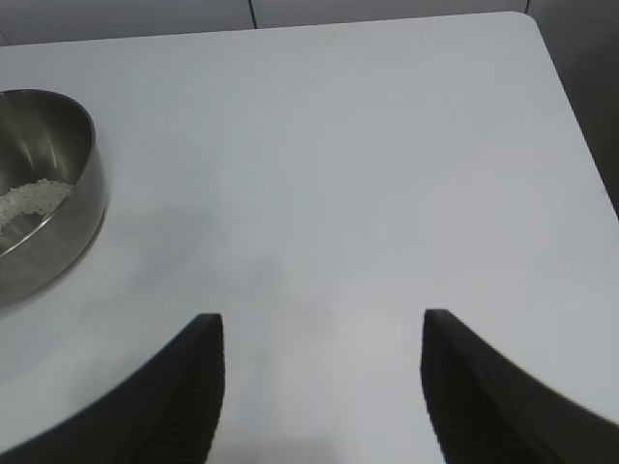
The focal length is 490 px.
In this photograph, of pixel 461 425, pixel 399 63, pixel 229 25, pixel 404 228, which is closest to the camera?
pixel 461 425

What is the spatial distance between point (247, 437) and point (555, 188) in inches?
12.33

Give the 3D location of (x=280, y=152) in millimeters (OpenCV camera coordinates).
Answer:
(-31, -65, 465)

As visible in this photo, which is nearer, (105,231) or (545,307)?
(545,307)

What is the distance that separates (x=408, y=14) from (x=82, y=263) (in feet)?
1.571

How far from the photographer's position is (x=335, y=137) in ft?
1.557

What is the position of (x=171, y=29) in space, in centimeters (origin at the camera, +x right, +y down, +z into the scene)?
(-18.1, -24.7, 64.3)

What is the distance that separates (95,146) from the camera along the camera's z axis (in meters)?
0.375

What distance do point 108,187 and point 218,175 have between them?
0.316 feet

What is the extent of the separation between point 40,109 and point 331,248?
0.885ft

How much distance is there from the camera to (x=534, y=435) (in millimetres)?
68

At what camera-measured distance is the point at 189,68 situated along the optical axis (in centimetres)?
56.6

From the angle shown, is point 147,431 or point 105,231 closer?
point 147,431

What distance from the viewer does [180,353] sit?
0.316 ft

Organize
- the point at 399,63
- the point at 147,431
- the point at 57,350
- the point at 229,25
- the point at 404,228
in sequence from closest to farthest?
the point at 147,431, the point at 57,350, the point at 404,228, the point at 399,63, the point at 229,25

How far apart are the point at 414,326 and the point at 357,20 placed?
0.438 m

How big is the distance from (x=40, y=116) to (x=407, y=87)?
13.66 inches

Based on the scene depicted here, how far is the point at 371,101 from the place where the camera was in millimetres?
508

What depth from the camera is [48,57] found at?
0.594 metres

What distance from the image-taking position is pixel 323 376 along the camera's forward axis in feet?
1.053

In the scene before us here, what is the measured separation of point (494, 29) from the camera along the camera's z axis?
0.583 meters

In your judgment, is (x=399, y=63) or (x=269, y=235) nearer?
(x=269, y=235)

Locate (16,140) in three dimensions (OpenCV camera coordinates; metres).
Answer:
(-0.256, -0.070, 0.434)
